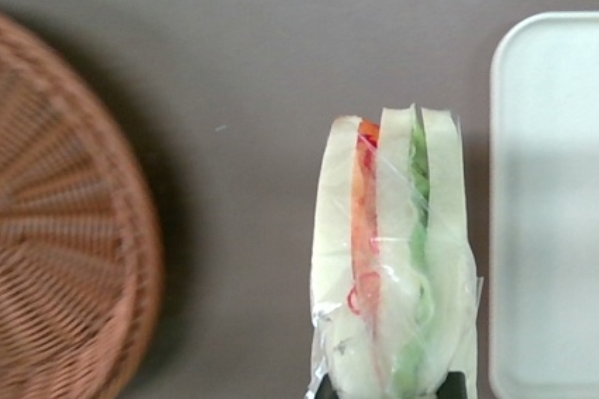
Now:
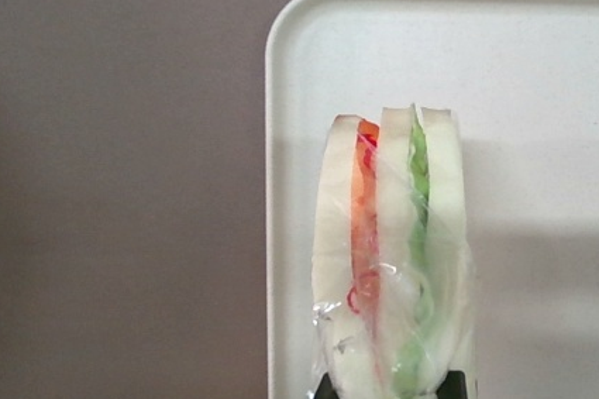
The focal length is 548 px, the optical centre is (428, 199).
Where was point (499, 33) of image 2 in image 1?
out of view
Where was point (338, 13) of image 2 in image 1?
[544, 34]
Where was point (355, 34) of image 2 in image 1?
[557, 50]
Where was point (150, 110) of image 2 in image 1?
hidden
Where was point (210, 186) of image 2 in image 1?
hidden
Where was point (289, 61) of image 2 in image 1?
[505, 74]
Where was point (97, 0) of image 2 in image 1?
[344, 30]
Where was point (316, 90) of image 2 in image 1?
[525, 96]
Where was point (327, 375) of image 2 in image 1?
on the gripper
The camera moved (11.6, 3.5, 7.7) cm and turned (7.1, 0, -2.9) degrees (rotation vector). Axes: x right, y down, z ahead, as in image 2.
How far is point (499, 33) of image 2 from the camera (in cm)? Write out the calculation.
Match in image 1: out of view, so can't triangulate
Estimated depth: about 25.8 cm
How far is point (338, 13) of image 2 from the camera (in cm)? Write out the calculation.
Match in image 1: (544, 34)
Lens distortion: small
With the camera's turn undone = (544, 34) rotated by (-7.1, 0, 2.9) degrees = (547, 112)
Disparity in x = 547 - 338 = 209 px
Pixels from centre = 547 - 428 = 119 px
Depth = (focal length * move right - pixels from centre * move ahead) / disparity = (548 * 11.6 - 119 * 7.7) / 209 = (6356.8 - 916.3) / 209 = 5440.5 / 209 = 26.0 cm
